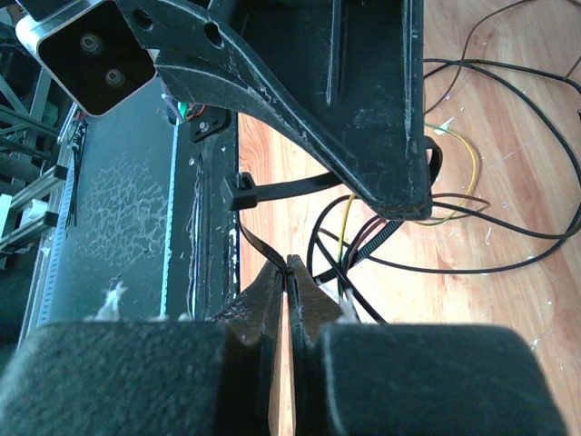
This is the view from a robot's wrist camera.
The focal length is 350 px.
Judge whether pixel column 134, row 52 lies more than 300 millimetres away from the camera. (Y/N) N
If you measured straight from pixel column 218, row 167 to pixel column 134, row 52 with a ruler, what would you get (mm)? It comes to 291 millimetres.
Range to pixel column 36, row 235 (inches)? About 30.5 inches.
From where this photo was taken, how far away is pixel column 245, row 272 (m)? Roughly 0.371 metres from the viewpoint.
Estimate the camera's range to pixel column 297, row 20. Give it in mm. I'd say 111 millimetres.
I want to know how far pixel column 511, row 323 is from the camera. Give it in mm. About 225 millimetres.
